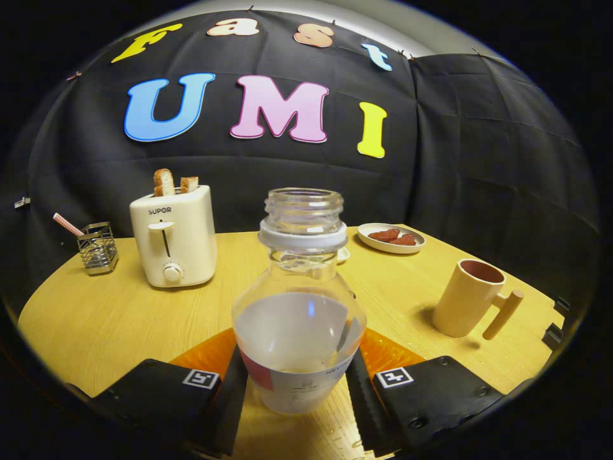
Tell me the distance from the viewpoint to the bottle. If something is missing from the image, reply "skip".
0.075 m
Check whether the camera can see a label. Answer yes or no.
yes
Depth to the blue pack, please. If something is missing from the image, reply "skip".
skip
Tell me the distance from the viewpoint to the toaster. If something is missing from the image, reply "skip".
0.250 m
